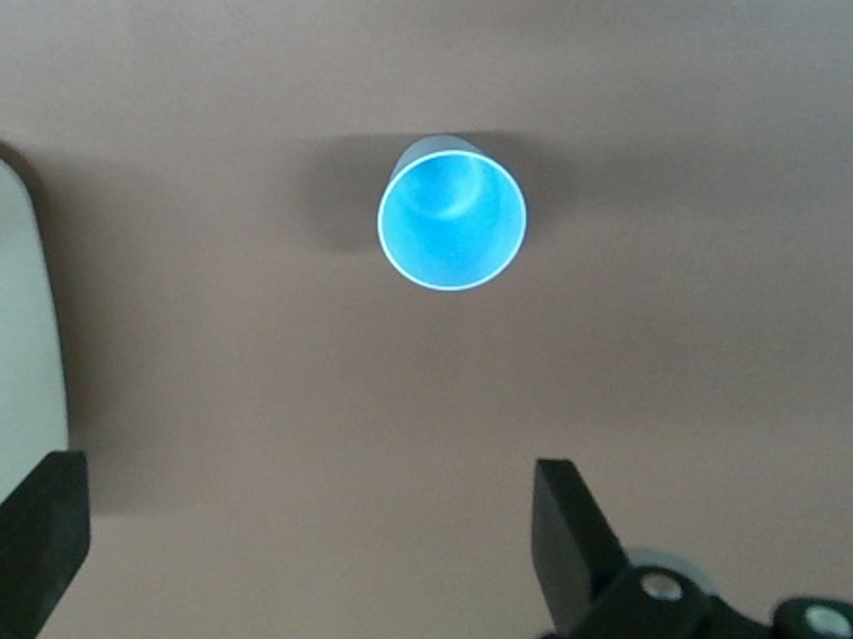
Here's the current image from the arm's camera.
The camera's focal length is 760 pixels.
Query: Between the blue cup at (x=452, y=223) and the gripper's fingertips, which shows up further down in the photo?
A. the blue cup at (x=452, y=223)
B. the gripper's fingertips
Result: B
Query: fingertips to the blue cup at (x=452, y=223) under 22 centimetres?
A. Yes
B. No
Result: B
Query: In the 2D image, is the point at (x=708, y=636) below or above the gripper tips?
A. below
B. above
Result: A
